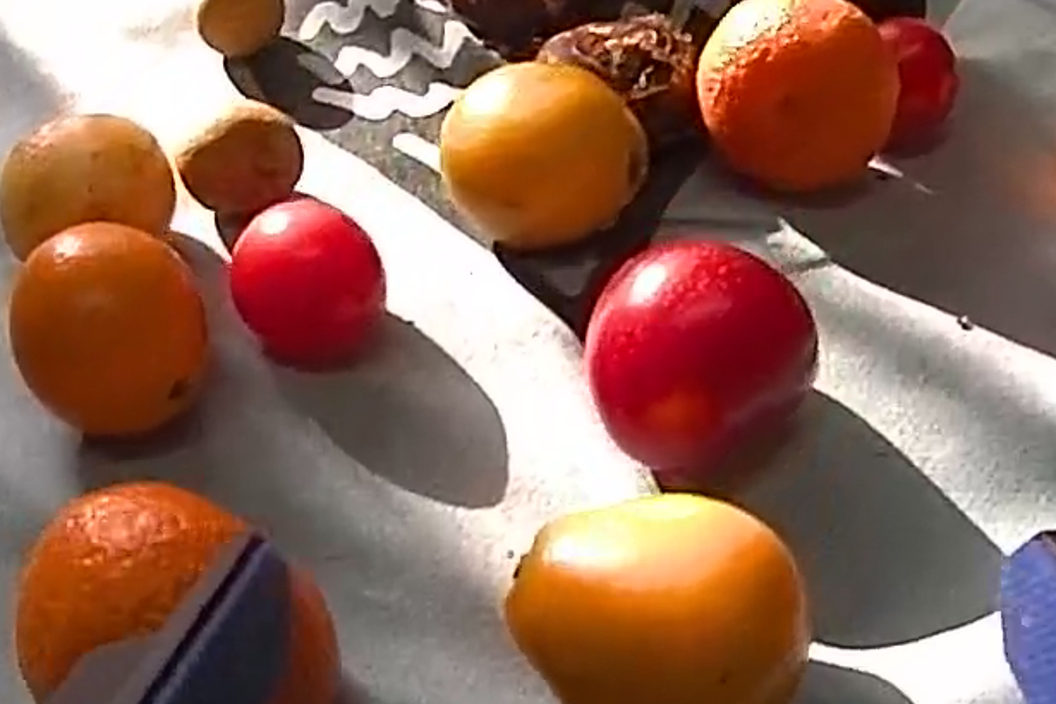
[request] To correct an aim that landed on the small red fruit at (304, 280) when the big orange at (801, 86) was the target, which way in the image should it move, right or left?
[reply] right
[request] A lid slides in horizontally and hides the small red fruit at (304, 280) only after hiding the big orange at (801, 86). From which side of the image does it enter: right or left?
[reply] right
